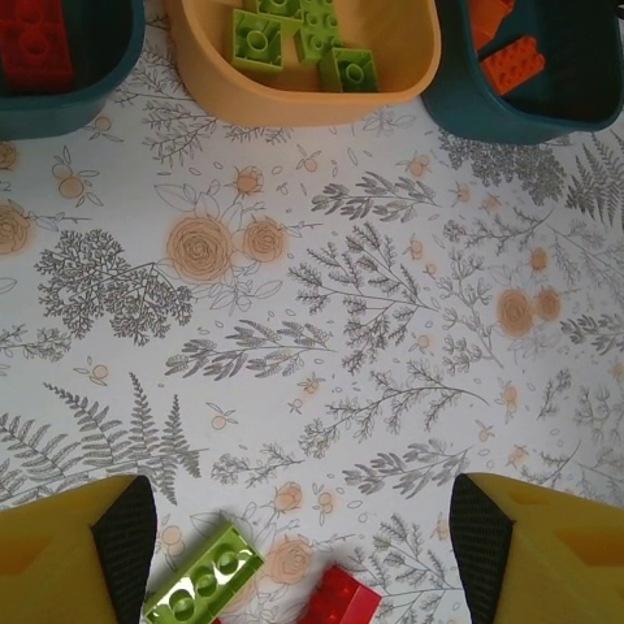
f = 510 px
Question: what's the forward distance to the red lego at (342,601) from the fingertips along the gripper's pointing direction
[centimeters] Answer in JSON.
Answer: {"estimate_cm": 12.0}

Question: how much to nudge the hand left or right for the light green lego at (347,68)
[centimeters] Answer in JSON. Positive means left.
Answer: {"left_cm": -3.3}

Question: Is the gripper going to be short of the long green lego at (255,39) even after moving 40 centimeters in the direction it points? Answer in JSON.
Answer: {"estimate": false}

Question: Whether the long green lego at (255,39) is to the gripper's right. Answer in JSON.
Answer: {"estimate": false}

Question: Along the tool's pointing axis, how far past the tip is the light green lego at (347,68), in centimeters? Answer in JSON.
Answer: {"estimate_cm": 30.0}

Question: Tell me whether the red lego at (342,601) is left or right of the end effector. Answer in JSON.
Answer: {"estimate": "right"}

